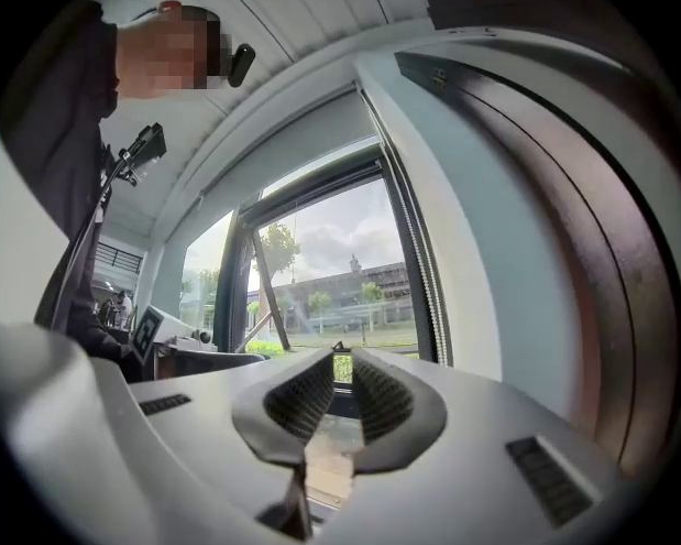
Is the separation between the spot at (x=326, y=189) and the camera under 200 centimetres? yes
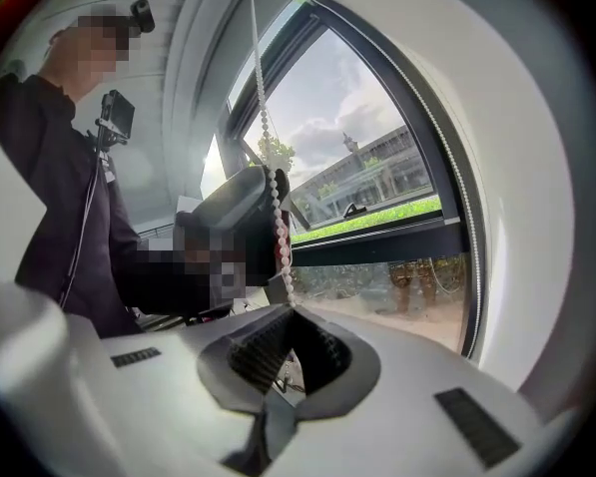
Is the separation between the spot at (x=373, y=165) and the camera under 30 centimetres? no
